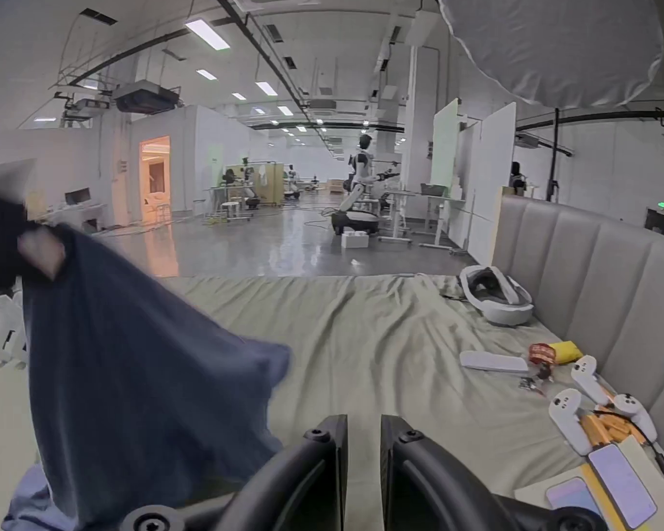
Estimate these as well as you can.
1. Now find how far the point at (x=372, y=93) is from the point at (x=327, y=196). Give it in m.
3.06
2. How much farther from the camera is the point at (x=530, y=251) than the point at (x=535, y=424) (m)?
0.39
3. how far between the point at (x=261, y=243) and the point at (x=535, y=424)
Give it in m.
3.92
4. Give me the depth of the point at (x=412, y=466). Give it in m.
0.06
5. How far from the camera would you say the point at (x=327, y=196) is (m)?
6.56
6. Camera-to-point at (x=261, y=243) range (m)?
3.95
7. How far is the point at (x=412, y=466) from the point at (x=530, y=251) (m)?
0.88
